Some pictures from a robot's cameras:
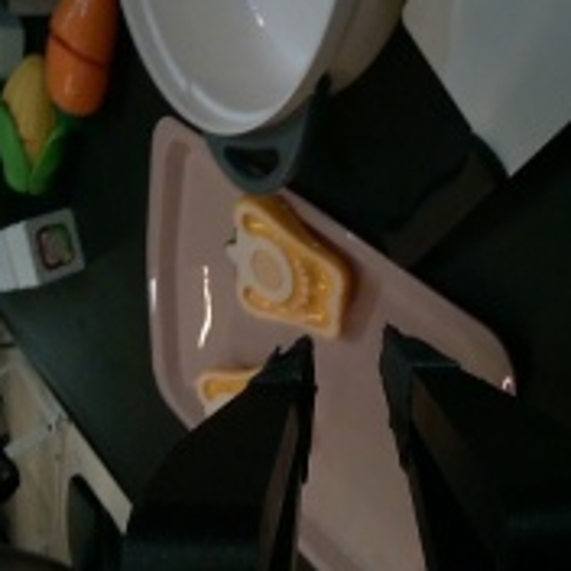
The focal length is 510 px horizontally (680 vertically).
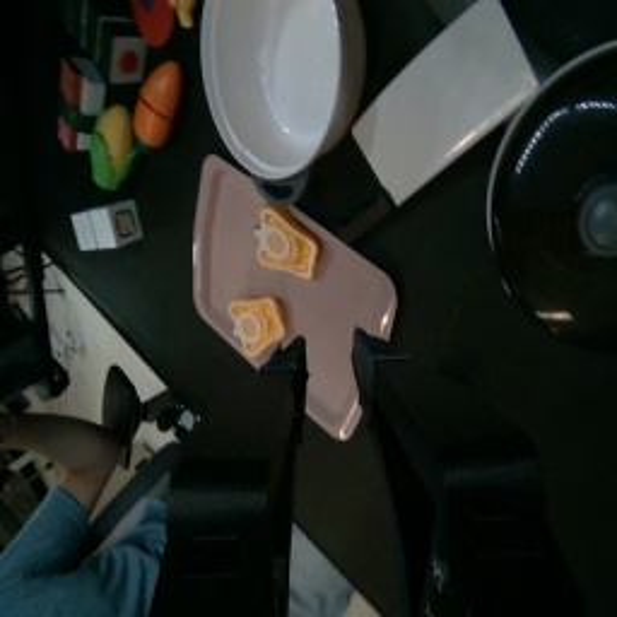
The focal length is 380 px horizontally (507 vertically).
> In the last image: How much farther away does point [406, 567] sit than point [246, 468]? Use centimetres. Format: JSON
{"estimate_cm": 2.9}
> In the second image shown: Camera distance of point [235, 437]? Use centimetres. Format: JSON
{"estimate_cm": 8.3}
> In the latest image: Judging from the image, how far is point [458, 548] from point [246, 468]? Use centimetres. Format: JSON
{"estimate_cm": 4.1}
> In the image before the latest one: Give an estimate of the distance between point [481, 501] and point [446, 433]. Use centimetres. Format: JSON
{"estimate_cm": 1.5}
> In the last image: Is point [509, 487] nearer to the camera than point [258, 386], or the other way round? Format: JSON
{"estimate": "point [509, 487]"}
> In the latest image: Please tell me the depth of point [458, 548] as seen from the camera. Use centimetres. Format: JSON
{"estimate_cm": 6.9}
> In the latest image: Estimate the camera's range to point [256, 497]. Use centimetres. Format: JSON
{"estimate_cm": 7.2}
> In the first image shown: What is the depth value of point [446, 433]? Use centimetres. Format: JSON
{"estimate_cm": 9.1}
